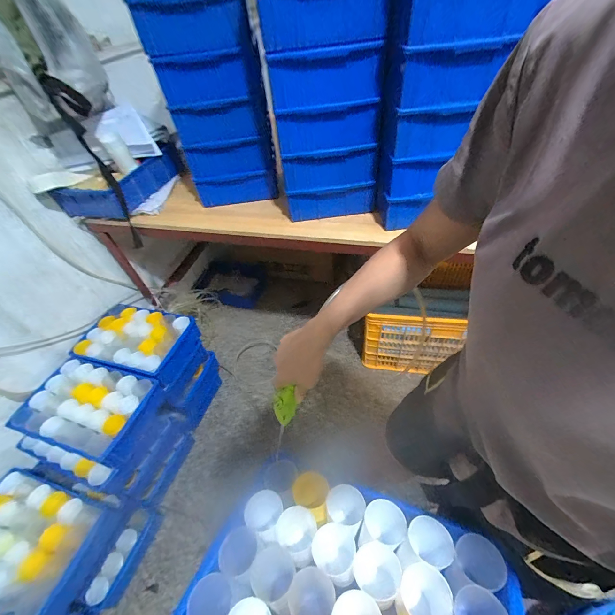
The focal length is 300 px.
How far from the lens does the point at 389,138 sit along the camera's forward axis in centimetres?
81.0

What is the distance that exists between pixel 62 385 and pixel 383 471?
1.258 m

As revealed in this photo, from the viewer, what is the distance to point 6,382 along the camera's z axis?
105.8 centimetres

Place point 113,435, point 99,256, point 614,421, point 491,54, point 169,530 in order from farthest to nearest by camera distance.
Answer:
point 99,256
point 169,530
point 113,435
point 491,54
point 614,421

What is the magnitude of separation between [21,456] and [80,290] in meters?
0.638

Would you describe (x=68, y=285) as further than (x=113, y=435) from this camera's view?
Yes

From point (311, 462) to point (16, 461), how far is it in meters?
1.088

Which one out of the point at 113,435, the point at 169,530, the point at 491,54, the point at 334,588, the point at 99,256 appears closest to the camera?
the point at 334,588

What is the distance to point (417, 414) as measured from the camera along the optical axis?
24.42 inches

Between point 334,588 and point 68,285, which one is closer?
point 334,588

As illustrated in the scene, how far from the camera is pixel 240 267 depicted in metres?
1.833

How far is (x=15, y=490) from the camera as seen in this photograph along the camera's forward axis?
99.4cm

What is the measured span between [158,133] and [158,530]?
148.5 cm

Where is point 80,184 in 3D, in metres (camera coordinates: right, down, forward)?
(-0.803, -0.431, 1.090)

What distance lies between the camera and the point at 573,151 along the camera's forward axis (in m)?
0.189

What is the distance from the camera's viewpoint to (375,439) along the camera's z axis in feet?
4.130

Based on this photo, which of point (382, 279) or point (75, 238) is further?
point (75, 238)

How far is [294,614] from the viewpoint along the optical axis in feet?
1.216

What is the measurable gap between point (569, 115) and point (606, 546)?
0.336m

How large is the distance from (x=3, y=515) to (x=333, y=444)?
1.120 m

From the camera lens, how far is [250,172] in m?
1.015

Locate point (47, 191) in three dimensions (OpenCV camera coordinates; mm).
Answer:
(-892, -395, 1058)

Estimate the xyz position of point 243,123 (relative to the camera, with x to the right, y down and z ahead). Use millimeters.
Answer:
(-196, -566, 949)
